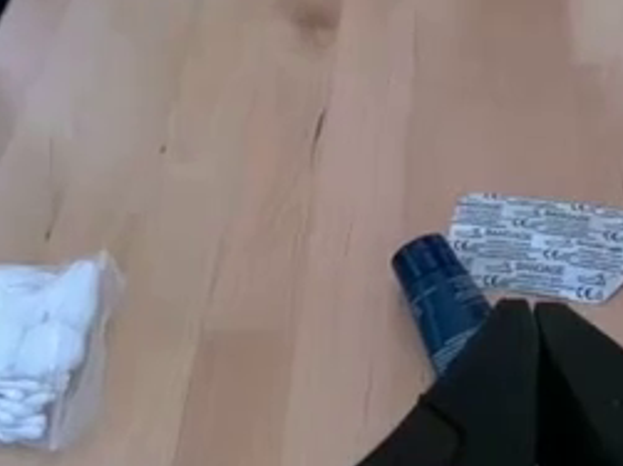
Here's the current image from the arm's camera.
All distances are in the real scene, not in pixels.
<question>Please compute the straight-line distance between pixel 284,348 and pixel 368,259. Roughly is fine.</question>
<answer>59 millimeters</answer>
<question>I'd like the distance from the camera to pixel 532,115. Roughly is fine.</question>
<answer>427 millimeters</answer>
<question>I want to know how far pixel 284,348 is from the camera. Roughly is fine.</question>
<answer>384 millimeters</answer>
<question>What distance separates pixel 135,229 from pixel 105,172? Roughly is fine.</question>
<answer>48 millimeters</answer>
